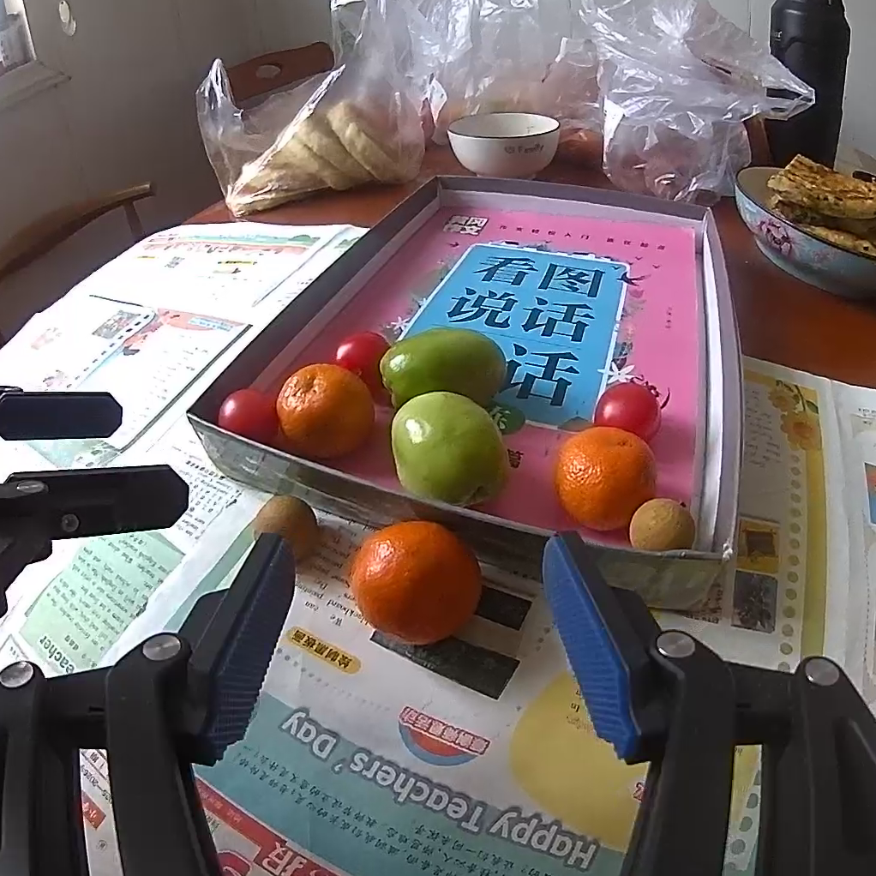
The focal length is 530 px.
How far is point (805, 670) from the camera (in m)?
0.061
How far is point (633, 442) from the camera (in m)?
0.180
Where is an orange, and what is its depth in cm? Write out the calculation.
Location: (411, 578)
Endpoints: (358, 606), (475, 558)
Apparent size = √((475 - 358)² + (606 - 558)²) = 126 px
Physical size ≈ 4.1 cm
Depth = focal length × physical size / apparent size = 530 × 4.1 / 126 = 17.2 cm
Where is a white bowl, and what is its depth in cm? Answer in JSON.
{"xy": [497, 144], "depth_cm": 44.0}
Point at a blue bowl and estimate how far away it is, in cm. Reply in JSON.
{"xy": [807, 256], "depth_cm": 29.6}
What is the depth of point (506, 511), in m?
0.202
